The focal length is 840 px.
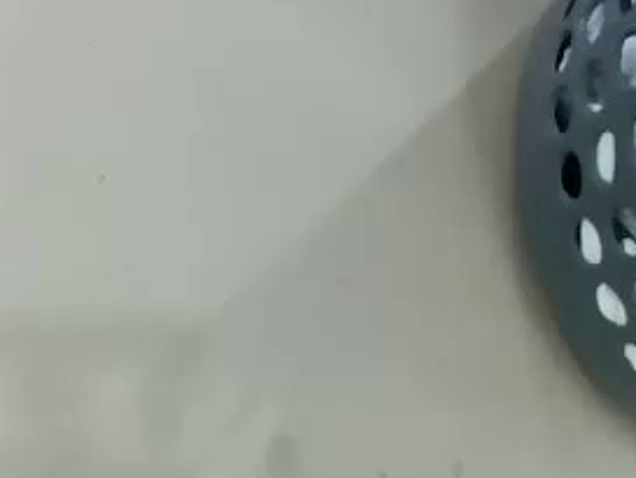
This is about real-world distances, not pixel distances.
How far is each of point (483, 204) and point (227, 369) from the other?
0.346 feet

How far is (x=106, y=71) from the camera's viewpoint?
253mm

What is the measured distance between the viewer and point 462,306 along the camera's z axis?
0.915 ft

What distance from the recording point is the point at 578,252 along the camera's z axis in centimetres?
25.5

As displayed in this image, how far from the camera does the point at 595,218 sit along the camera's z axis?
0.794ft

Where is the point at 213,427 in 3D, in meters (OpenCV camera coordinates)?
(-0.030, 0.056, 0.245)

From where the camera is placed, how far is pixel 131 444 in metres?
0.237

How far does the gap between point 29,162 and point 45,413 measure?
2.94 inches

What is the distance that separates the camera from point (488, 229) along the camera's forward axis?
0.287 metres

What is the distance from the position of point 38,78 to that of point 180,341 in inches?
3.60

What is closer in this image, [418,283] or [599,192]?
[599,192]

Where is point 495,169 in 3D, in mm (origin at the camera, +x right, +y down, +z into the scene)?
(62, -25, 292)

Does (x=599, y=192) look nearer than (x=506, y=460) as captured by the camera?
Yes

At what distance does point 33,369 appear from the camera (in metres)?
0.231

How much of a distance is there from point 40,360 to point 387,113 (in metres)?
0.138

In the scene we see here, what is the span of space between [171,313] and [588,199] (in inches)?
5.05

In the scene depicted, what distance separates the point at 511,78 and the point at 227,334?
141 mm

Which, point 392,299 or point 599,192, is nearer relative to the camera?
point 599,192

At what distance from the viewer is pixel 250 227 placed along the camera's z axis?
0.259 meters

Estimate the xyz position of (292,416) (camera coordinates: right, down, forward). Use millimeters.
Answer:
(-7, 54, 254)

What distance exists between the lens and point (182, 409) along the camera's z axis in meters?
0.243
